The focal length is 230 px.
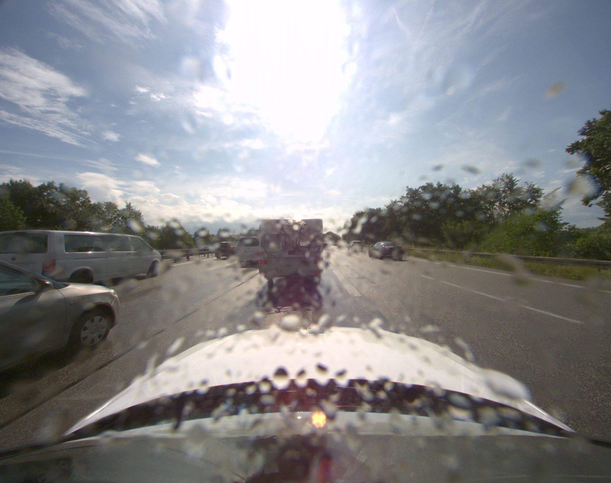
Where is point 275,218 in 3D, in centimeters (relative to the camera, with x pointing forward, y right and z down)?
(781, -118, -72)

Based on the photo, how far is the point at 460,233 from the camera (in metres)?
21.7

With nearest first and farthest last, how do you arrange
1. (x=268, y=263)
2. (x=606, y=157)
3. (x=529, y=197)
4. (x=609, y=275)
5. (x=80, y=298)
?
(x=80, y=298), (x=268, y=263), (x=609, y=275), (x=606, y=157), (x=529, y=197)

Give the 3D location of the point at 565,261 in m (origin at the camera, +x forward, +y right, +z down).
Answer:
(9.78, 10.95, 0.88)

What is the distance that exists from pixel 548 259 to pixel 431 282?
692cm

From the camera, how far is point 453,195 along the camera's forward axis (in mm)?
28230

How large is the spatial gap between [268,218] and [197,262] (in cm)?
1219

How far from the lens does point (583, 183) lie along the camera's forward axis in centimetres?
1502

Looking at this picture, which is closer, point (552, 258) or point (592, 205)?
point (552, 258)

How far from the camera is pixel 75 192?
38.7 meters

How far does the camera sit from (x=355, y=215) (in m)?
69.9

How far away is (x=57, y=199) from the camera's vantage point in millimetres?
35262

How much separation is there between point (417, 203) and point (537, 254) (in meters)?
19.1

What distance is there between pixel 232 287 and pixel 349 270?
21.4 ft

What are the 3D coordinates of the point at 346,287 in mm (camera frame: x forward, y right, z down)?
(7413, 1194, 1515)

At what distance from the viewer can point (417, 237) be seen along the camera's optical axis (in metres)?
29.7

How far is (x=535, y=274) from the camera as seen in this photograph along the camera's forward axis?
10176 millimetres

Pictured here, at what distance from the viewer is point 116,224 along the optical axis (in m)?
46.8

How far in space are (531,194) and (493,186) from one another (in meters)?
4.39

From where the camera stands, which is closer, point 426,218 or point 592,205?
point 592,205

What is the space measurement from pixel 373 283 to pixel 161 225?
248 feet

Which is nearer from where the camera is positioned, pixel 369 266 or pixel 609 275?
pixel 609 275

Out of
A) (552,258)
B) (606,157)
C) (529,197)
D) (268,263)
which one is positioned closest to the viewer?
(268,263)
